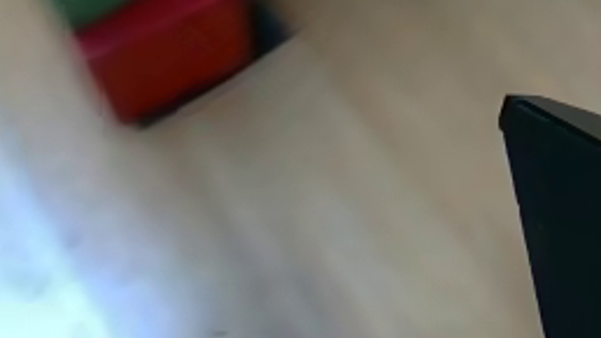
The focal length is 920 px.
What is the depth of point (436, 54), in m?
0.239
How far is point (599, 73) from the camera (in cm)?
22.9
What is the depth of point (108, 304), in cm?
22.4
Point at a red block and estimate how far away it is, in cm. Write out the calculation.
Pixel: (180, 38)
Edges: (99, 82), (245, 0)
Span in the image = sqrt((245 - 99)^2 + (82 - 0)^2) = 167 px
Actual span: about 4.0 cm
Depth = focal length * actual span / span in the image = 920 * 4.0 / 167 = 22.0 cm
